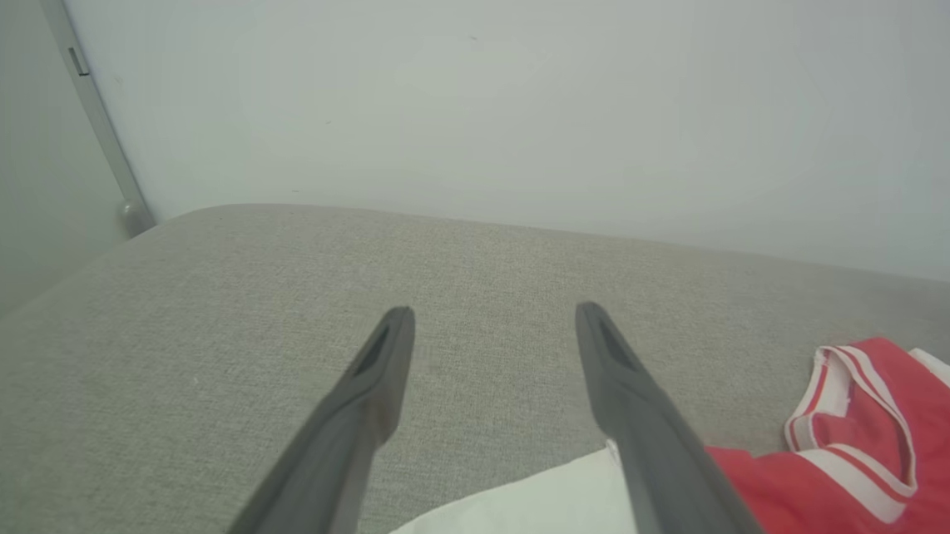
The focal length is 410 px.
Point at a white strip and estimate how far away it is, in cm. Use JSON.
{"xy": [885, 508], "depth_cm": 16.0}
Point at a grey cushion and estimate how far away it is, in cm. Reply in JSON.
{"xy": [164, 367], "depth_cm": 23.3}
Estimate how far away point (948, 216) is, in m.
0.56
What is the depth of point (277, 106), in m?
0.56
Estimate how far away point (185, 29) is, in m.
0.51
